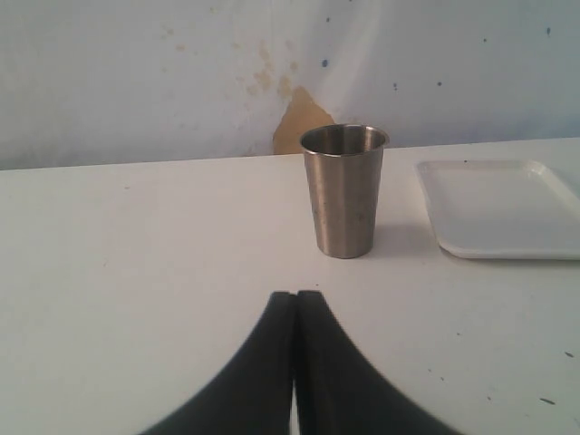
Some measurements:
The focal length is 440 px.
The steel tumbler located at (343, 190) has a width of 7cm.
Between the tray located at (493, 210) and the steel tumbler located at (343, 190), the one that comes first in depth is the steel tumbler.
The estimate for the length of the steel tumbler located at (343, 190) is 14cm.
